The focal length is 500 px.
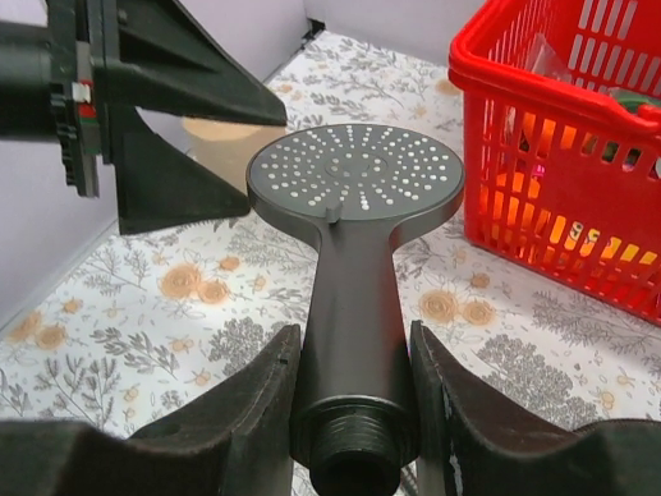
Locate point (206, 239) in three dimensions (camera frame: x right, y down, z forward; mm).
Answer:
(-143, -9, 593)

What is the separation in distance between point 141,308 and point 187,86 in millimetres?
376

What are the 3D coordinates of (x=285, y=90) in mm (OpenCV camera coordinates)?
(-63, -227, 742)

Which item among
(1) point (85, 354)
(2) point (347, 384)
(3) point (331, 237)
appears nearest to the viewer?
(2) point (347, 384)

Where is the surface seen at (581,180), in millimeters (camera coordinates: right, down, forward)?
(197, -53, 384)

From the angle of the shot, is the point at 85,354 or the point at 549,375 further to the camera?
the point at 85,354

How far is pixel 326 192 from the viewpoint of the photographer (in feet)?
0.83

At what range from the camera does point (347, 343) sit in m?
0.14

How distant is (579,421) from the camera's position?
43.0 centimetres

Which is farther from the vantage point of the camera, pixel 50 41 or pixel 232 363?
pixel 232 363

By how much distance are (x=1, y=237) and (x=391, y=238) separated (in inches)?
19.70

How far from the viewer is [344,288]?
0.17 m

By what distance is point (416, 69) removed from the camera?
0.74 m

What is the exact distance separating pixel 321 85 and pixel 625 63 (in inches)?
15.58

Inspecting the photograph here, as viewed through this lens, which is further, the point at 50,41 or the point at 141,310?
the point at 141,310

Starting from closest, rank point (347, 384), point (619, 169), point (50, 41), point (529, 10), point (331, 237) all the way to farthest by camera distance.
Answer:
point (347, 384) < point (331, 237) < point (50, 41) < point (619, 169) < point (529, 10)

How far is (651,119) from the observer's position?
30.1cm

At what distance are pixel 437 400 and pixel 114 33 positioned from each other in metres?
0.20

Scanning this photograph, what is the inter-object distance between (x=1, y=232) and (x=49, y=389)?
0.18 meters

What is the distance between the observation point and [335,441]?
0.12m

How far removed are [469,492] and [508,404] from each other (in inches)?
1.09

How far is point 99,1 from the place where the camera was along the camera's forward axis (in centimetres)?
21.6

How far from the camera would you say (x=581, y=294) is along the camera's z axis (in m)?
0.50
